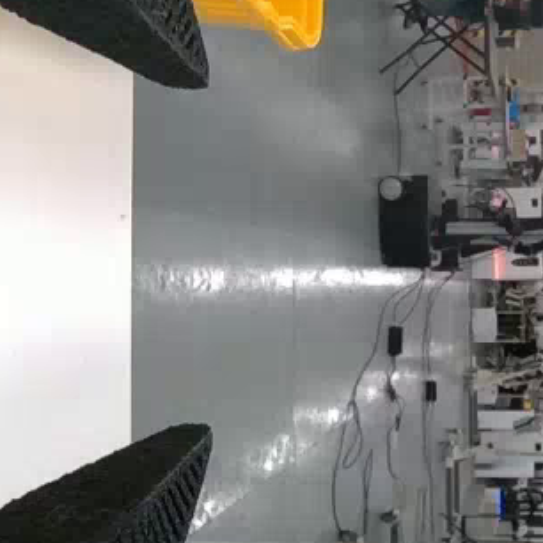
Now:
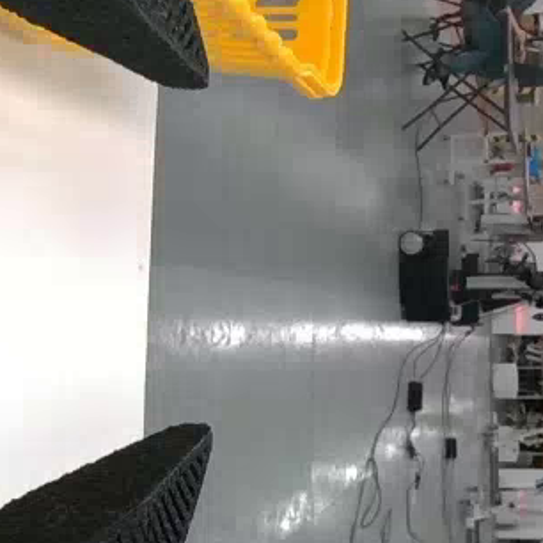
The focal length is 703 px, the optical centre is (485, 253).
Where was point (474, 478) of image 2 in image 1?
[454, 419]
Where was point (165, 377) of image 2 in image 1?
[146, 320]
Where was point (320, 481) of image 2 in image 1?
[302, 423]
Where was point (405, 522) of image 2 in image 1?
[386, 462]
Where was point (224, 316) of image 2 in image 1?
[204, 262]
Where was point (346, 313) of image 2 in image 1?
[326, 258]
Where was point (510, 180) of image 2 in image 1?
[489, 124]
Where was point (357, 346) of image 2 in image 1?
[337, 292]
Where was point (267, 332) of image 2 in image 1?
[247, 278]
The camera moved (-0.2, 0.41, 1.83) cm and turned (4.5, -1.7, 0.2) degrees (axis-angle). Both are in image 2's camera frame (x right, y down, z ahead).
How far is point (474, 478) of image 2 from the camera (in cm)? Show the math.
Match in image 1: (454, 419)
Lens distortion: small
Without the rotation = (454, 419) rotated by (-4.5, 1.7, -0.2) degrees = (475, 478)
Parallax in x = 475 - 474 = 1 px, too small to triangulate
Depth by eye: about 744.7 cm
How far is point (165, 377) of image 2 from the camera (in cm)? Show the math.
Match in image 1: (146, 320)
Lens distortion: small
Without the rotation = (146, 320) rotated by (-4.5, 1.7, -0.2) degrees = (168, 376)
Parallax in x = 168 - 165 = 3 px, too small to triangulate
Depth by eye: about 183.7 cm
